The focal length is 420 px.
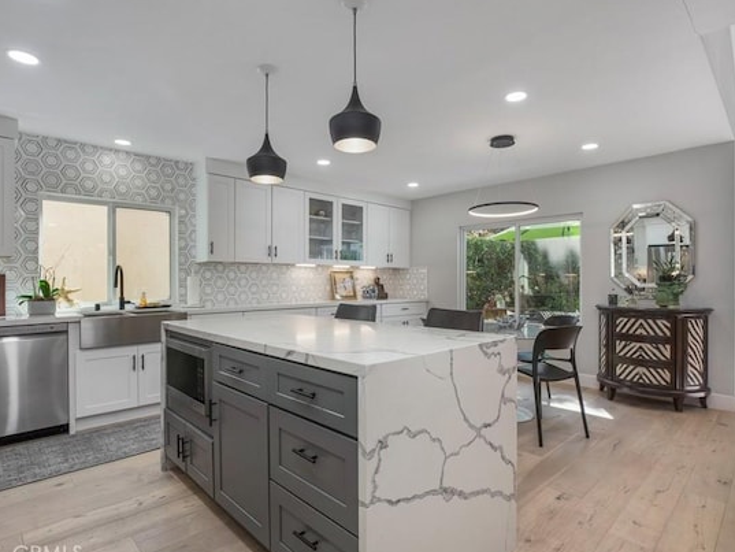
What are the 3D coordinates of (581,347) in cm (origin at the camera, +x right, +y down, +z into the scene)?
(238, 79, 473)

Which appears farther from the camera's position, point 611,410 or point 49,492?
point 611,410

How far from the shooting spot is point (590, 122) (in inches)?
131

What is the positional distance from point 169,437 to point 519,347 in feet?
11.1

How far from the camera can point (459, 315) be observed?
2653 millimetres

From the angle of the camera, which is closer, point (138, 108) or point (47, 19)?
point (47, 19)

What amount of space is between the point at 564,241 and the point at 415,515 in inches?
172

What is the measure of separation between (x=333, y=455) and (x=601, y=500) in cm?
174

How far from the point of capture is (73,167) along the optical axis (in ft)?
12.7

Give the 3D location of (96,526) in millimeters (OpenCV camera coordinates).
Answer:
(-1328, 1227, 2084)

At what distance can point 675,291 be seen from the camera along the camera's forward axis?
3.89 m

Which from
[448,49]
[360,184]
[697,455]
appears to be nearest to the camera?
[448,49]

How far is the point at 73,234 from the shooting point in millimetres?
3895

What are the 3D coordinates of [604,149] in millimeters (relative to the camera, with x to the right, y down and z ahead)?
(2253, -1198, 4031)

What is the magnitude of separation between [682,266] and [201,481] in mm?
4426

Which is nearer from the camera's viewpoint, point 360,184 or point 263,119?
point 263,119

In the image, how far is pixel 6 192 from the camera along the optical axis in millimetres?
3310

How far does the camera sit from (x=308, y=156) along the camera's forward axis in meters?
4.29

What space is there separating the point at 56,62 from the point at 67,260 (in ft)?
6.74

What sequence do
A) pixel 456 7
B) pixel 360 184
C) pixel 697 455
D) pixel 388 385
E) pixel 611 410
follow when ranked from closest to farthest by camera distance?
pixel 388 385 < pixel 456 7 < pixel 697 455 < pixel 611 410 < pixel 360 184

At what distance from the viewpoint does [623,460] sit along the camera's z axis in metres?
2.76

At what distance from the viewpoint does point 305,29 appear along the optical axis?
82.3 inches

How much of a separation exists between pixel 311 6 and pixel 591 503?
112 inches
